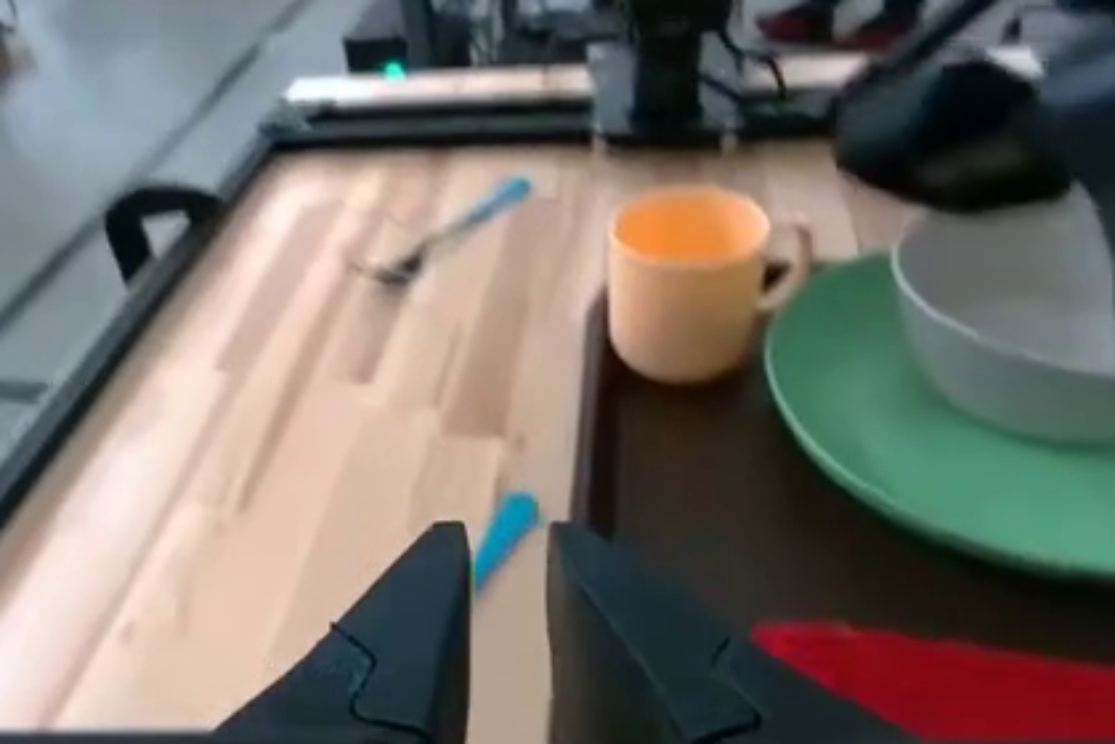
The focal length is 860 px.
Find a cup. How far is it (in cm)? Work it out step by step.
Position in the image: (688, 229)
Edges: (711, 187), (711, 378)
Size in the image = 378 - 187 = 191 px
True size ~ 11.0 cm
Depth = focal length * true size / size in the image = 860 * 11.0 / 191 = 49.5 cm
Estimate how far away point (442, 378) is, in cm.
55.1
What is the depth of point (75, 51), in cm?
397.3
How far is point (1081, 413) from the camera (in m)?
0.395
